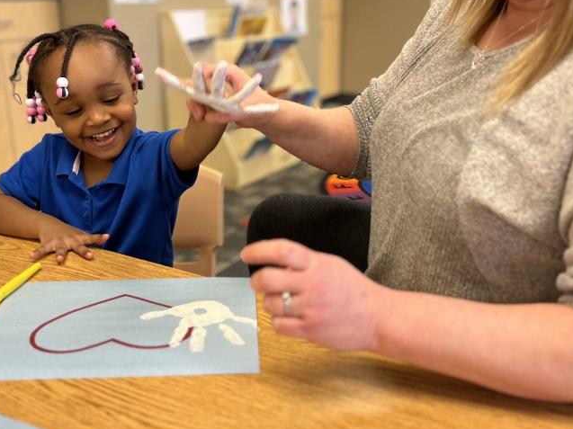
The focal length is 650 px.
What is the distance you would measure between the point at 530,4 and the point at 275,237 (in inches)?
25.9

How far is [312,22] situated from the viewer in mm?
4500

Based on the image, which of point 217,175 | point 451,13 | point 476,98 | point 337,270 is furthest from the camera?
point 217,175

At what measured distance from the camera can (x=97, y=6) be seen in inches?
114

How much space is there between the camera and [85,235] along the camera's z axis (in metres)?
0.98

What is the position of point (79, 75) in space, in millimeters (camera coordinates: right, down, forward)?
(-350, -235, 1073)

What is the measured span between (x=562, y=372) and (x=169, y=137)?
0.81 m

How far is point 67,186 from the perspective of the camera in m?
1.17

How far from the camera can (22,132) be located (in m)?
3.01

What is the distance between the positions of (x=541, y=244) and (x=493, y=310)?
0.34ft

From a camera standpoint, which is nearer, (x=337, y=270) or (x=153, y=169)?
(x=337, y=270)

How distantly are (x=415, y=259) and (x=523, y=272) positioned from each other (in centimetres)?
14

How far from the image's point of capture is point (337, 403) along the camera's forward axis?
22.2 inches

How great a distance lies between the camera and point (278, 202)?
1256 millimetres

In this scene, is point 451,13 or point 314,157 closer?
point 451,13

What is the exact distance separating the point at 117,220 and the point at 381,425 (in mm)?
746

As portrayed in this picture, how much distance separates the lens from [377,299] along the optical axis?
0.57m

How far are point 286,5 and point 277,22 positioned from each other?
24cm

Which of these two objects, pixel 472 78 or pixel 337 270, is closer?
pixel 337 270

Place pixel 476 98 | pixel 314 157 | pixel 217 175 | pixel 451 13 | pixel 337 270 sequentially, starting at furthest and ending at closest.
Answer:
1. pixel 217 175
2. pixel 314 157
3. pixel 451 13
4. pixel 476 98
5. pixel 337 270

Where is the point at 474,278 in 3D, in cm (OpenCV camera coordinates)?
(20, 7, 71)

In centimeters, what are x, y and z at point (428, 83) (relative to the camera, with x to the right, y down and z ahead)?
(18, -16, 82)

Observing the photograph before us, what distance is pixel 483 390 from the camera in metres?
0.59
